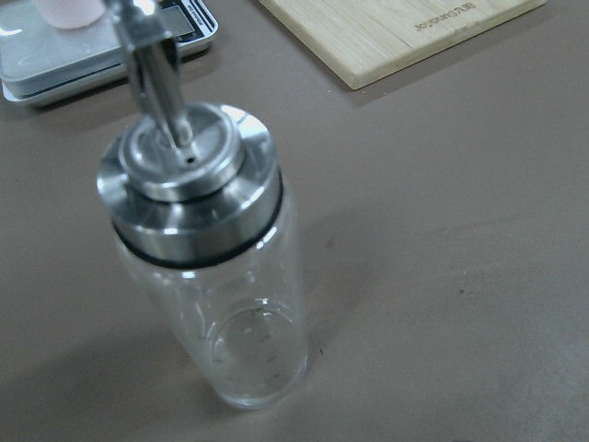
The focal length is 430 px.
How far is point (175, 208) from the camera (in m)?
0.112
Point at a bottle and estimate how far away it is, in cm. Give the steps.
Position in the image: (197, 197)
Edges: (114, 227), (280, 171)
Span in the image = sqrt((280 - 114)**2 + (227 - 171)**2) = 175 px
Actual span ~ 4.9 cm
Distance from the camera = focal length * actual span / span in the image = 430 * 4.9 / 175 = 12.0 cm
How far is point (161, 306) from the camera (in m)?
0.144
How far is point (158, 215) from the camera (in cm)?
11.2
